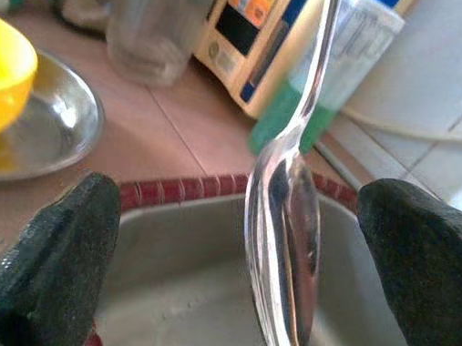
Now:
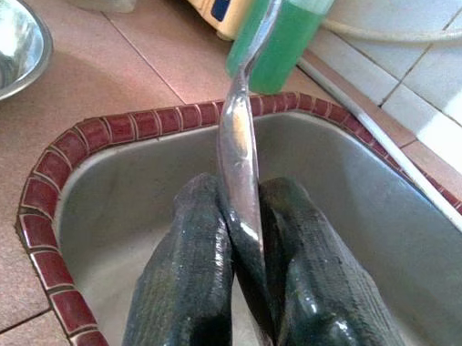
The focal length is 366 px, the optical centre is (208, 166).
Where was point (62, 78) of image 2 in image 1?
[107, 145]
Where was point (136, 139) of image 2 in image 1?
[161, 203]
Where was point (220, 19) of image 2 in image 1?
[246, 101]
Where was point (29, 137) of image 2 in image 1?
hidden
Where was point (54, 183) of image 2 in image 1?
hidden
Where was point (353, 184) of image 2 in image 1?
[356, 263]
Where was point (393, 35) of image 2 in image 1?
[403, 129]
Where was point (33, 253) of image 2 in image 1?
hidden
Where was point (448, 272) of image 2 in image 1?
out of view
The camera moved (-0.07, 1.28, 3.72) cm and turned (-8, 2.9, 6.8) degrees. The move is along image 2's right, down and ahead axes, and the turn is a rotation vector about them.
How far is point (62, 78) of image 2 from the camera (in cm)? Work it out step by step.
Same point in image 1: (107, 145)
Lens distortion: small
Without the rotation = (107, 145) rotated by (8, -2.9, -6.8) degrees = (80, 106)
Disparity in y = 106 - 78 = 28 px
Pixels from centre = 106 - 166 = -60 px
Depth = (focal length · move down - pixels from centre · move ahead) / disparity = (366 · 1.28 - (-60) · 3.72) / 28 = (468.48 - (-223.2)) / 28 = 691.68 / 28 = 24.7 cm
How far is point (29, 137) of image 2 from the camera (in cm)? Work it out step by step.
Same point in image 1: hidden, so can't triangulate
Depth ≈ 19.6 cm
